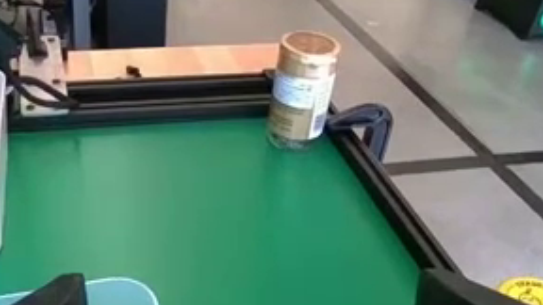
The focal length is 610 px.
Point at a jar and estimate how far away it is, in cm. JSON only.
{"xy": [306, 72], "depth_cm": 60.3}
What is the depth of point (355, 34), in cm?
316.6
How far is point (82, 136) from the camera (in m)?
0.66
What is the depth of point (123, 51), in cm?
82.3
